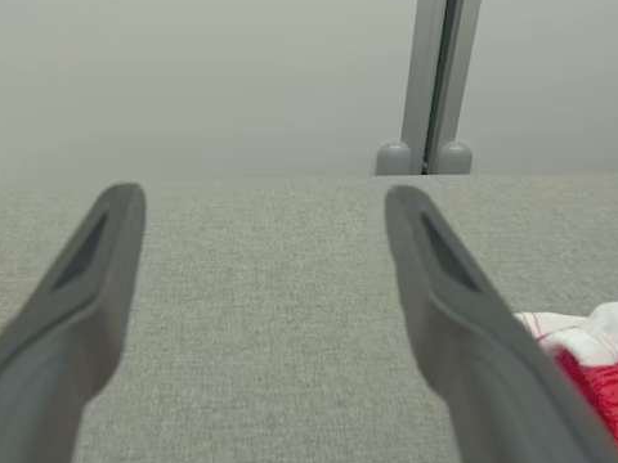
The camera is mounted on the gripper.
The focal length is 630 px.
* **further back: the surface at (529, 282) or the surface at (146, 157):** the surface at (146, 157)
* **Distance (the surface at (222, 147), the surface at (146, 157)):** 0.089 m
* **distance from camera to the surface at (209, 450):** 0.241 m
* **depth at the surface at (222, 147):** 0.715 m
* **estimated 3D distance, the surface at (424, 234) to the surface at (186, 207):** 0.312 m
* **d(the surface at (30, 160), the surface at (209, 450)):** 0.574 m
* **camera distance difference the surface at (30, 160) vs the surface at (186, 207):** 0.319 m
